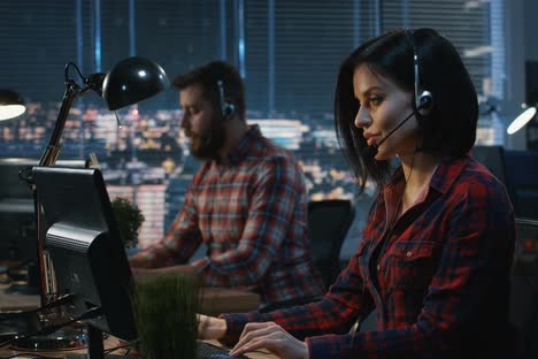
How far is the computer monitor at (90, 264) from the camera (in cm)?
164.7
